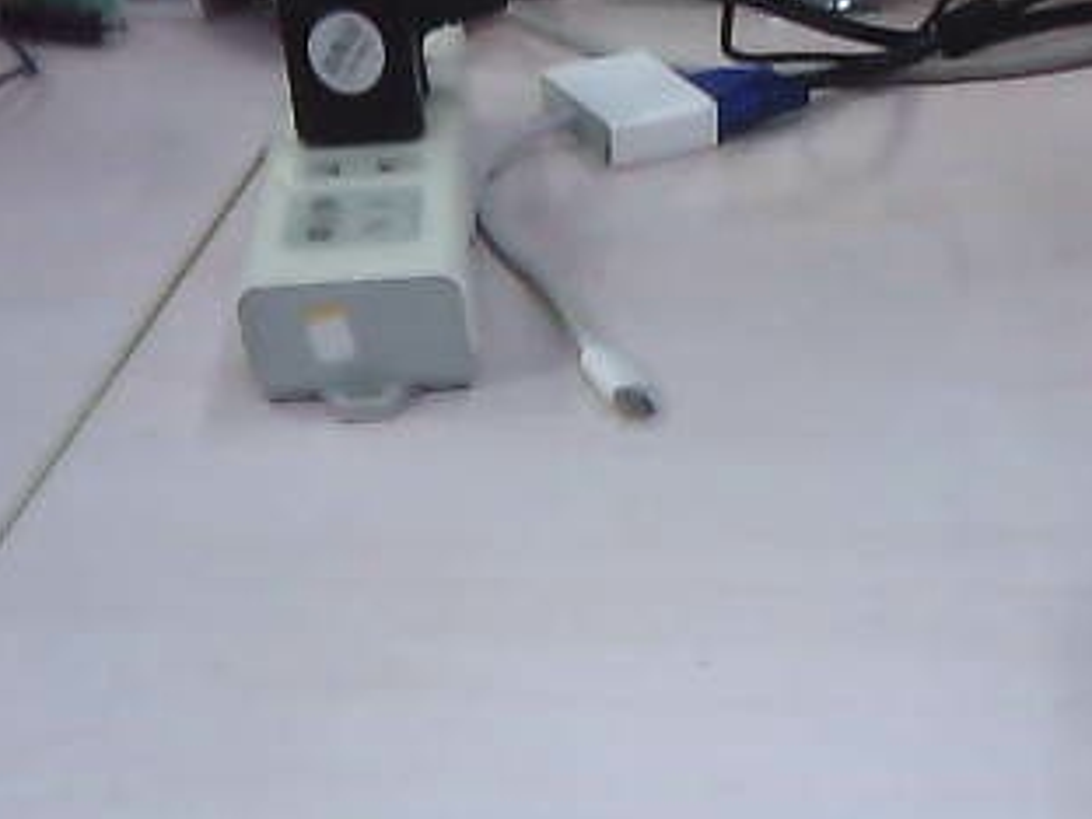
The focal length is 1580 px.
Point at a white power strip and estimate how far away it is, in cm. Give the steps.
Location: (362, 246)
Edge pixels: (257, 225), (470, 225)
Size in the image = 470 − 257 = 213 px
Actual size ≈ 5.4 cm
Depth = focal length × actual size / size in the image = 1580 × 5.4 / 213 = 40.1 cm
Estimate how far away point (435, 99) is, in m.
0.475
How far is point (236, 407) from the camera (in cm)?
40.8
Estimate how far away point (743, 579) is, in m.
0.343
